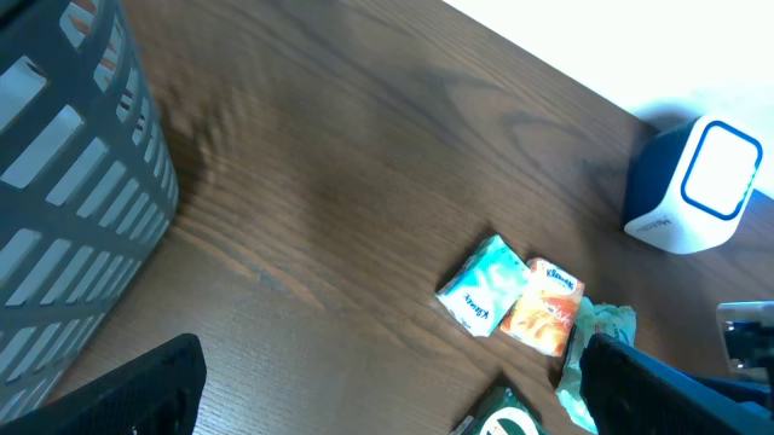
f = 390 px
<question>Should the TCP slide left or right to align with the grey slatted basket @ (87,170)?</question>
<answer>left</answer>
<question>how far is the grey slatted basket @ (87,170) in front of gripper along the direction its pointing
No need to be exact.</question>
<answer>8 centimetres</answer>
